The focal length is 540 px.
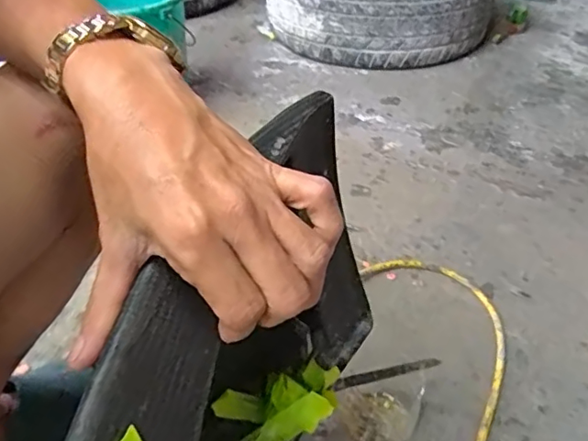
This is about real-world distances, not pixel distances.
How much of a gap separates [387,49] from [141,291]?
1189 mm

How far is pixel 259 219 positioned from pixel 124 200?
59 millimetres

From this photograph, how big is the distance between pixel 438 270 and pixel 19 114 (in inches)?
24.40

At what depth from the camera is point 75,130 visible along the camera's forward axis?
0.325 m

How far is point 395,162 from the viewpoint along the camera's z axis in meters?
1.034

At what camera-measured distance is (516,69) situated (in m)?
1.379

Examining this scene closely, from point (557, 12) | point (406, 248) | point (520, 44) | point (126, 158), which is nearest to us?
point (126, 158)

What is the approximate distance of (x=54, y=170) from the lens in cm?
33.2

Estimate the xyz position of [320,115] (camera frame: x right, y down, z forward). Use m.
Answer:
(0.016, -0.062, 0.318)

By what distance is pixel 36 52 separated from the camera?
0.277 m

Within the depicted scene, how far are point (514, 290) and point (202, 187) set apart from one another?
660 millimetres

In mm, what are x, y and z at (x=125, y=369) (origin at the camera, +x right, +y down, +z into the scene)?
(-73, 64, 243)

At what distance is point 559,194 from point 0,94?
0.903 m

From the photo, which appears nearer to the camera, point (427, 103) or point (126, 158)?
point (126, 158)

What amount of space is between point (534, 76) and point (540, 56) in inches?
4.98

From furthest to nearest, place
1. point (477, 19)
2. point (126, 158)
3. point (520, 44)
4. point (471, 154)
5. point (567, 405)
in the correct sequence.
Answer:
1. point (520, 44)
2. point (477, 19)
3. point (471, 154)
4. point (567, 405)
5. point (126, 158)

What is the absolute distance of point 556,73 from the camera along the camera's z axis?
1359 mm

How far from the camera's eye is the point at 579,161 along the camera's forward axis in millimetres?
1038

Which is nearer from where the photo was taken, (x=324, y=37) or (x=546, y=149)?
(x=546, y=149)

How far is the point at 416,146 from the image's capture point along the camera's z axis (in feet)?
3.536

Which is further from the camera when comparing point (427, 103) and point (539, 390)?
point (427, 103)

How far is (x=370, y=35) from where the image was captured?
1285 mm

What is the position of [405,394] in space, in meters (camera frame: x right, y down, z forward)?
(0.130, 0.200, 0.635)
